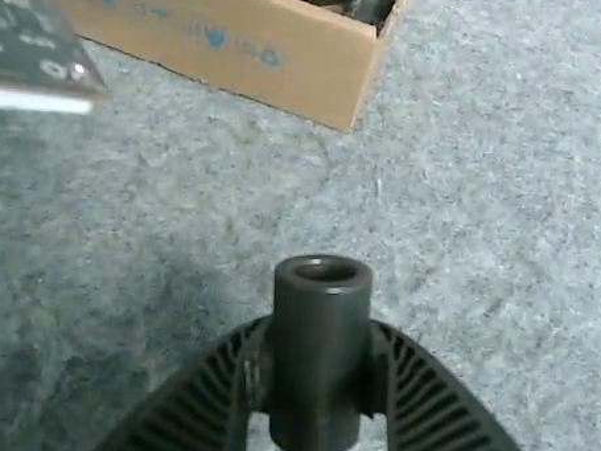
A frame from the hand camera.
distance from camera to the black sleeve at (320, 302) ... 112 millimetres
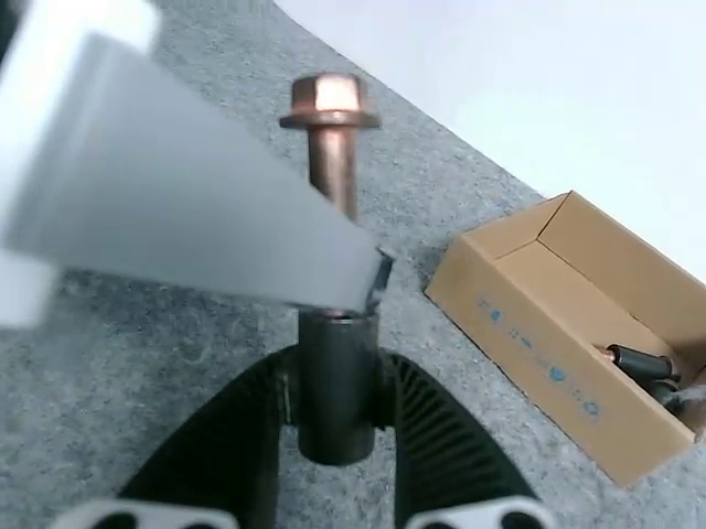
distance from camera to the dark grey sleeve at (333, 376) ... 106 millimetres
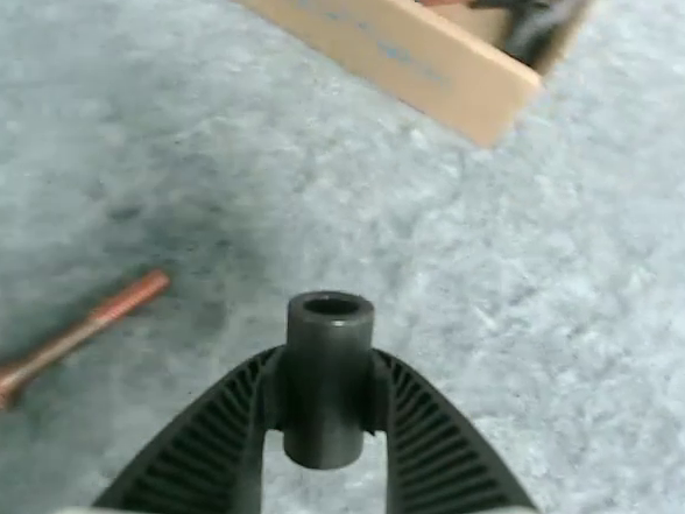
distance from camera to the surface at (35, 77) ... 232 millimetres
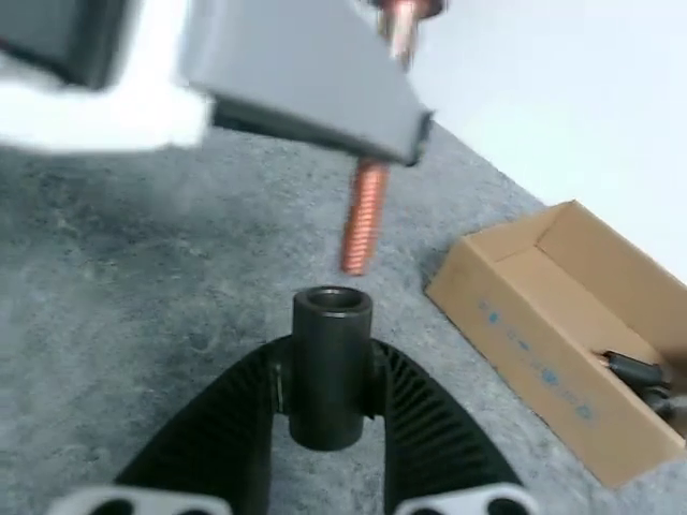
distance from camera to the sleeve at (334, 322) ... 105 millimetres
